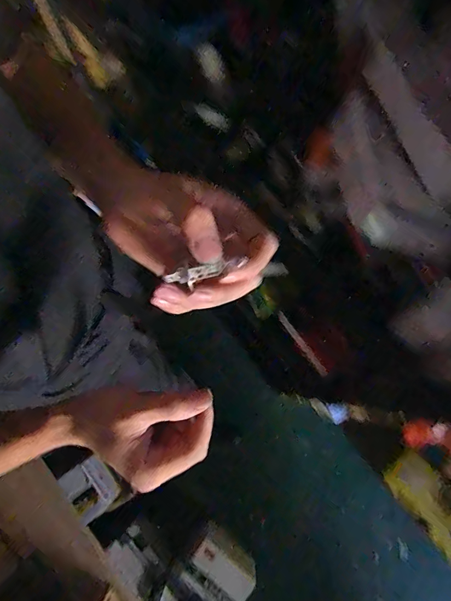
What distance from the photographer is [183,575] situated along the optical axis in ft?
4.04

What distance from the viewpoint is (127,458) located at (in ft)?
1.01

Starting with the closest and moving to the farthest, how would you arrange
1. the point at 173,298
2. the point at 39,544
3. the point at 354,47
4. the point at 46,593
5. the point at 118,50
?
the point at 173,298 < the point at 354,47 < the point at 118,50 < the point at 46,593 < the point at 39,544

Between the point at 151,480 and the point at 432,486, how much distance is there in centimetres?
139.9

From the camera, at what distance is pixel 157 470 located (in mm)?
303

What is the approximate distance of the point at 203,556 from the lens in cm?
128.1

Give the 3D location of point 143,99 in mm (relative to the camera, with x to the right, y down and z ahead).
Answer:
(-121, -294, 542)

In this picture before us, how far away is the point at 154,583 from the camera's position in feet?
3.86

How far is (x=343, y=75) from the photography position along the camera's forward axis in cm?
38.1

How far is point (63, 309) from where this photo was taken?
0.46 m

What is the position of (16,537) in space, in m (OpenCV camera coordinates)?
(-0.414, 0.469, 0.733)

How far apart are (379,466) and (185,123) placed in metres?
1.48

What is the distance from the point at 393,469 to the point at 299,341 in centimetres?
104.6

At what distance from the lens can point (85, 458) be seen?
1.13 metres

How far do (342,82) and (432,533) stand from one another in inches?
58.66

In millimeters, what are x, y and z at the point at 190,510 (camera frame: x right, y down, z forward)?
(-138, 819, 1447)

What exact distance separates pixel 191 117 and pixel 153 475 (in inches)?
18.38

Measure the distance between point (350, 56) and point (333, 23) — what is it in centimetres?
3.6

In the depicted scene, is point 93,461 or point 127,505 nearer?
point 93,461

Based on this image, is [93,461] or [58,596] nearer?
[58,596]

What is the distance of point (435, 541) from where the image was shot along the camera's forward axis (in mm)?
1284

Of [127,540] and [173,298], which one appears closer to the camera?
[173,298]

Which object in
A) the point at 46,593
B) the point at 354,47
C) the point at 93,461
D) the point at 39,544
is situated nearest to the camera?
the point at 354,47
